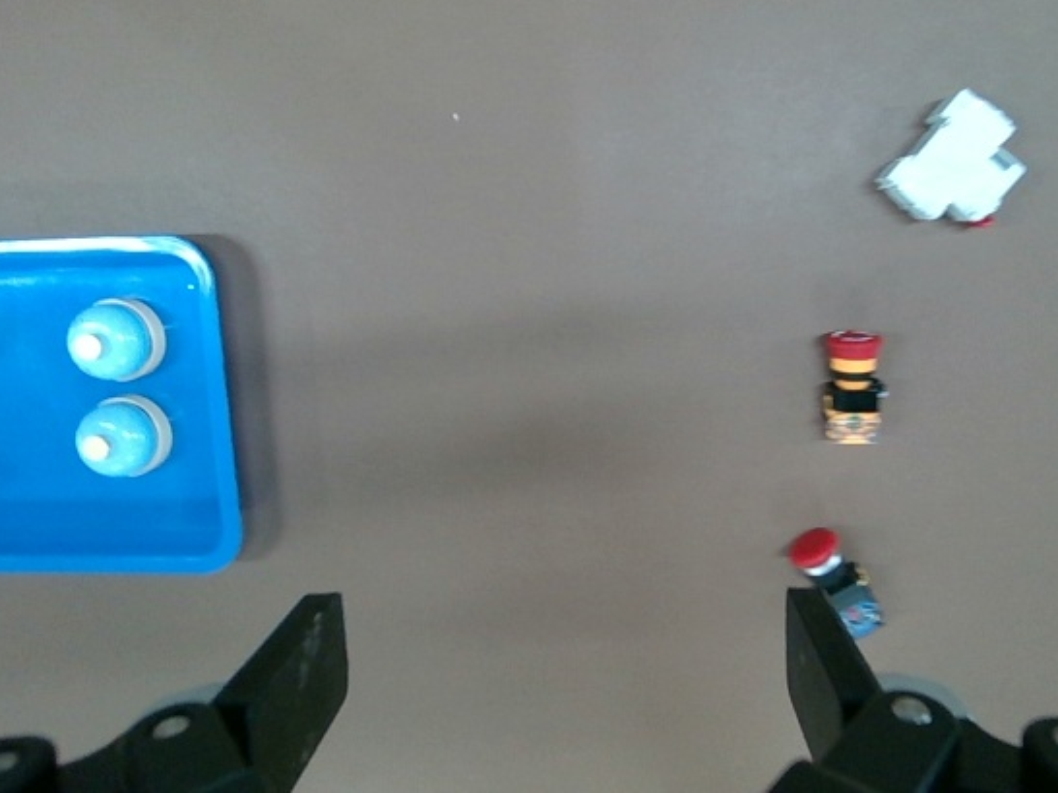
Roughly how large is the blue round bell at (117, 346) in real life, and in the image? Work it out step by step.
Actual size ≈ 6.2 cm
Edge pixels: (117, 299), (117, 380)
Size in the image = 380 - 299 = 81 px
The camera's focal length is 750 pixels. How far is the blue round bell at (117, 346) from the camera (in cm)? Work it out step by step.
Distance from the camera = focal length · actual size / size in the image = 750 · 6.2 / 81 = 57.4 cm
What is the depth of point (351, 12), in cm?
54.1
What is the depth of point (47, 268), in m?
0.586
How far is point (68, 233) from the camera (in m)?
0.584
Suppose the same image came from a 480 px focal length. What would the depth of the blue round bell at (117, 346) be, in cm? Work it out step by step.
Distance from the camera = focal length · actual size / size in the image = 480 · 6.2 / 81 = 36.7 cm
